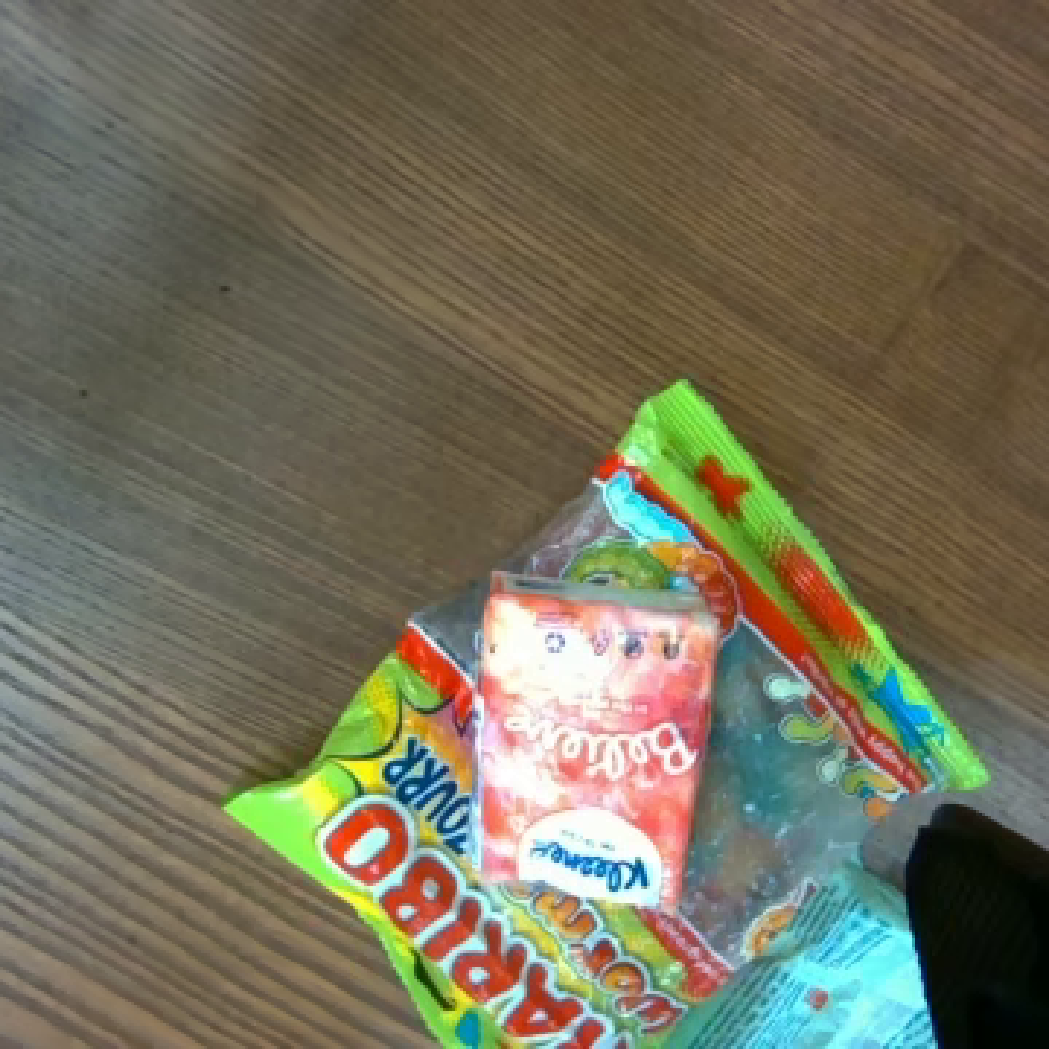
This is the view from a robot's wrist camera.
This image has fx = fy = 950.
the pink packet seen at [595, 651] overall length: 7 centimetres
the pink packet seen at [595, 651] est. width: 5 centimetres
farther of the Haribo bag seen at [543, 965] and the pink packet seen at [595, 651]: the Haribo bag
